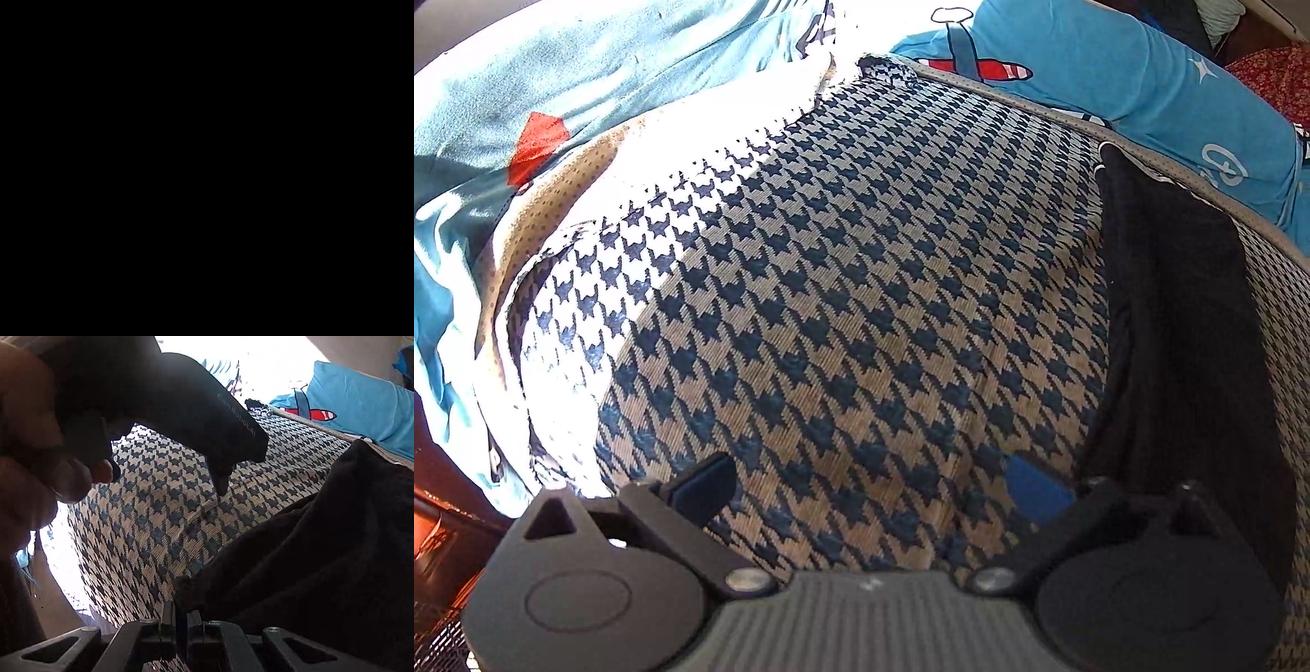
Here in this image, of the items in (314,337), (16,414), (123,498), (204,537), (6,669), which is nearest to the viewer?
(6,669)

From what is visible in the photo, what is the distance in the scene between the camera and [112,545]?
244 millimetres

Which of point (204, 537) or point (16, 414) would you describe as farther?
point (204, 537)

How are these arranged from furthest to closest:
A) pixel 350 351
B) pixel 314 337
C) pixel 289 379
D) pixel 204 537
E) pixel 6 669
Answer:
pixel 350 351 > pixel 314 337 > pixel 289 379 > pixel 204 537 > pixel 6 669

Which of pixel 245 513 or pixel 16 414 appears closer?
pixel 16 414

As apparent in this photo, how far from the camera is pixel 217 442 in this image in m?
0.161

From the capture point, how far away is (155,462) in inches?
11.40

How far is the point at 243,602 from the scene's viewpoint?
163 mm

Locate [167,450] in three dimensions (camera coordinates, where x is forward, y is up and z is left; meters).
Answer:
(0.317, 0.065, 0.046)

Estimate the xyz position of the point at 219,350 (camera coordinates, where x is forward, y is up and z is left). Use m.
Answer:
(0.601, 0.390, -0.041)

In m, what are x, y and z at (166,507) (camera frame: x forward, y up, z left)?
(0.233, -0.002, 0.035)

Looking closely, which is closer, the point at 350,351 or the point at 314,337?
the point at 314,337

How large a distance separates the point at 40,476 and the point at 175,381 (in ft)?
0.262

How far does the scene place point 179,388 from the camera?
130 mm

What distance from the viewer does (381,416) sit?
1.620 ft

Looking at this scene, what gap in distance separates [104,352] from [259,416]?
0.502 m

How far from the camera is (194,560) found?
0.195 metres

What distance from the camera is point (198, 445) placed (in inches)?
6.53

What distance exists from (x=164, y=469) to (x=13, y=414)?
0.679 ft

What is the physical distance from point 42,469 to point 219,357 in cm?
63.0

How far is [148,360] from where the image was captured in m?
0.117

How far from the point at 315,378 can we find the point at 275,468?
422 millimetres

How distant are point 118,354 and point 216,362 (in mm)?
573
